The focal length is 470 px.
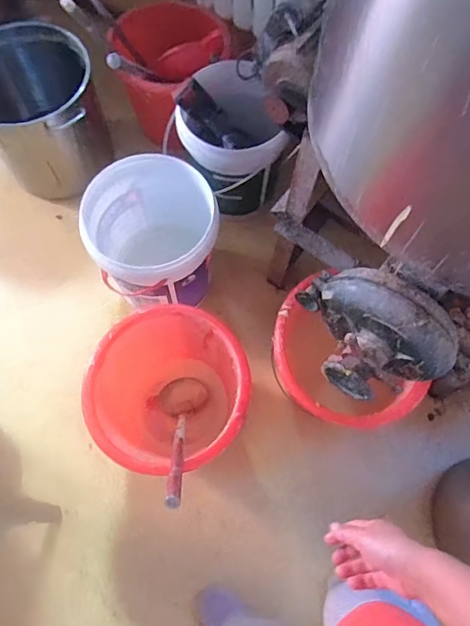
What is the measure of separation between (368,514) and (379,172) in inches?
30.72

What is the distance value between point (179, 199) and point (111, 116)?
1.617ft

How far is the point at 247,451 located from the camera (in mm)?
1164

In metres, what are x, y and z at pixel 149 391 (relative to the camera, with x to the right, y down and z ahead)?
(-0.212, 0.194, 1.168)

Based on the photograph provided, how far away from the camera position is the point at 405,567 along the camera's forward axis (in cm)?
46.9

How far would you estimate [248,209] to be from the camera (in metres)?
1.331

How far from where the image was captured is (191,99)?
1154 millimetres

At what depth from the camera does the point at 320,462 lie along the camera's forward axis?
1124 millimetres

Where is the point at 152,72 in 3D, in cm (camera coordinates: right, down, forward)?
(-25.2, -73.4, 143.7)

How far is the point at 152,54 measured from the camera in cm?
139.3

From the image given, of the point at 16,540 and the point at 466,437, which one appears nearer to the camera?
the point at 16,540

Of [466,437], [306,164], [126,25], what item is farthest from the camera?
[126,25]

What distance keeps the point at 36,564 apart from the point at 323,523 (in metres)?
0.654

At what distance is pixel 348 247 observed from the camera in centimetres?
128.3

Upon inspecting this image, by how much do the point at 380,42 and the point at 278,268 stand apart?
663mm

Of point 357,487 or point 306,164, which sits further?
point 357,487

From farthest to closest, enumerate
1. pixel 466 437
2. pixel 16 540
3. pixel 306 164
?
pixel 466 437 → pixel 16 540 → pixel 306 164

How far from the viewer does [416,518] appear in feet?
3.516

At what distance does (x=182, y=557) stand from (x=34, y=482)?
39.4 centimetres

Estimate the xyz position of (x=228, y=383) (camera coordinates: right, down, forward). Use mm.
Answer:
(-17, 180, 1203)

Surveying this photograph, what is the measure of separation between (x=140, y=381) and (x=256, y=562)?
494 millimetres

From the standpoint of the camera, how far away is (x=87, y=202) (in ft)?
3.454

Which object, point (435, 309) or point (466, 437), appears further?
point (466, 437)
